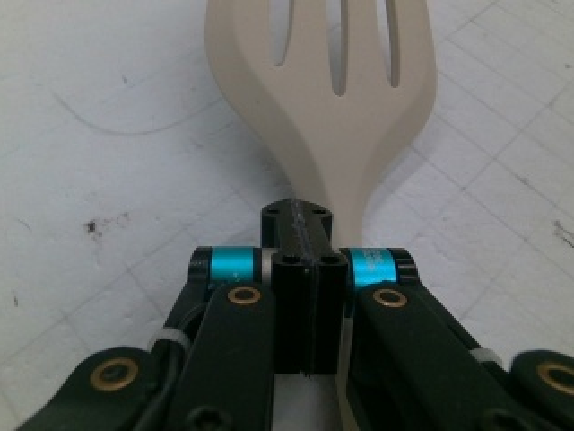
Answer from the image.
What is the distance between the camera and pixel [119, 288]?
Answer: 10.2 centimeters.
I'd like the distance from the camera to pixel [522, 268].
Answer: 12.3 centimeters.
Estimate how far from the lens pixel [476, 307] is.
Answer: 11.5 centimeters.
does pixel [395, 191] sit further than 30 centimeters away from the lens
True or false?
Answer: False.
